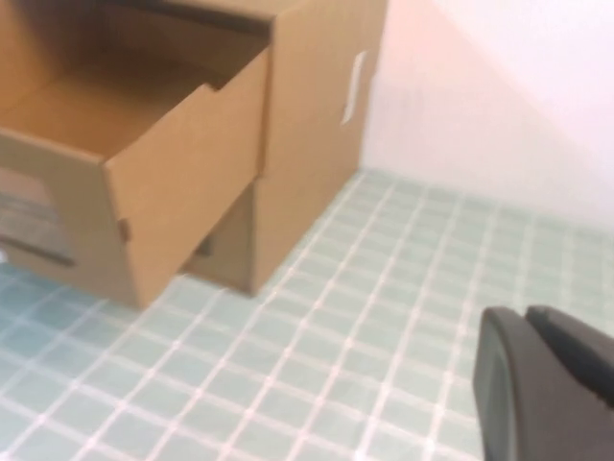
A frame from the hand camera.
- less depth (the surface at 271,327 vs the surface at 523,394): The surface at 523,394.
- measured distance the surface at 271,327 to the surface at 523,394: 509 mm.
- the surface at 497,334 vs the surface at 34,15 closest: The surface at 497,334.
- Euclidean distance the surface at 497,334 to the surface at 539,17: 666 mm.
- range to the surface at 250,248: 565 mm.
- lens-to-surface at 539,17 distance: 664 mm.
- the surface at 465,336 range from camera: 583 mm.
